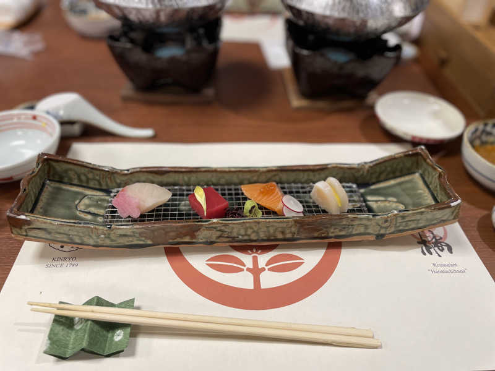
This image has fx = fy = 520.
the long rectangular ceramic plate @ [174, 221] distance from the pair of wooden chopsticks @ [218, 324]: 93 millimeters
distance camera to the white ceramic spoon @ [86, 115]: 558 millimeters
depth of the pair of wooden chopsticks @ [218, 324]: 392 millimeters
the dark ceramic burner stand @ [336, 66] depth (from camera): 578 millimeters
